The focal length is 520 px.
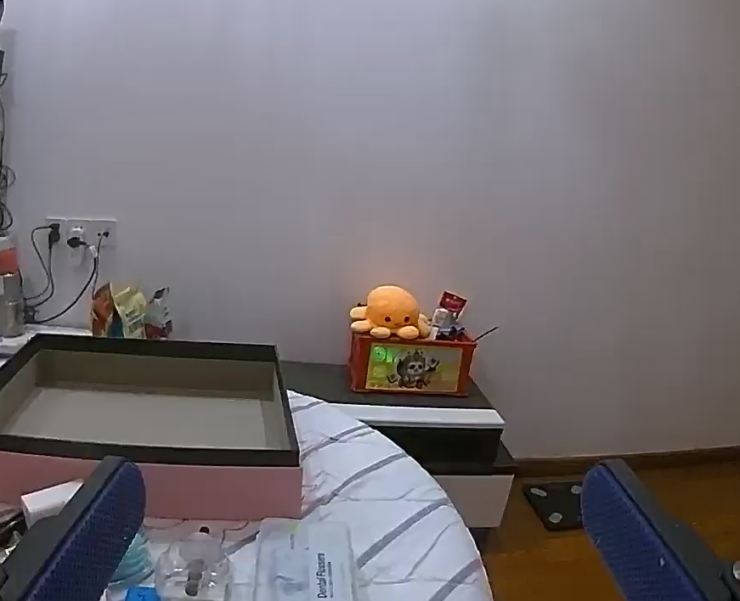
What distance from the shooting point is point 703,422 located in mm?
1825

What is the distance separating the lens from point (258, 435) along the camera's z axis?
467 mm

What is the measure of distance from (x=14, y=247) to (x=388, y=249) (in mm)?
1154

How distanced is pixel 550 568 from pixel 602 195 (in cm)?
114.9

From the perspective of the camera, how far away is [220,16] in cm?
130.4

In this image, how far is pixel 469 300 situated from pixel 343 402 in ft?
1.745

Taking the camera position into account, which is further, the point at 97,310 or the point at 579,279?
the point at 579,279

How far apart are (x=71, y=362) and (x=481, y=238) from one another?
49.53 inches

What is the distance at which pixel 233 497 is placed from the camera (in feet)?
1.115

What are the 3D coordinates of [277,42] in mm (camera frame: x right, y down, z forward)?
(-259, -733, 1345)

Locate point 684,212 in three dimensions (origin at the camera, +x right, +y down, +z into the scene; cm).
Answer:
(112.0, -32.0, 161.0)

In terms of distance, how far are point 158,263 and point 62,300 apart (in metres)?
0.343

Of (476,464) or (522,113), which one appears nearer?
(476,464)

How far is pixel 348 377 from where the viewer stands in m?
1.472

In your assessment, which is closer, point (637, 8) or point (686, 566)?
point (686, 566)

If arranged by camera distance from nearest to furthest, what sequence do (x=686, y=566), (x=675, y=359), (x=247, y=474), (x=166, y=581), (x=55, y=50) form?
(x=686, y=566) → (x=166, y=581) → (x=247, y=474) → (x=55, y=50) → (x=675, y=359)

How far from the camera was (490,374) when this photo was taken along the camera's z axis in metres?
1.647

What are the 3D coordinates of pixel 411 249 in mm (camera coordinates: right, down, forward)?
(121, -150, 1526)

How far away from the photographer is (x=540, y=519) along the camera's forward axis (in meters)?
1.484

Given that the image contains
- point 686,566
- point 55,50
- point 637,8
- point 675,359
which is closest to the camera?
point 686,566

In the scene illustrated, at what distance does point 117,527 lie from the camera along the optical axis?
8.7cm

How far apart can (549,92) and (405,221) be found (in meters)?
0.617

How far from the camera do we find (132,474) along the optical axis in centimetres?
9.8
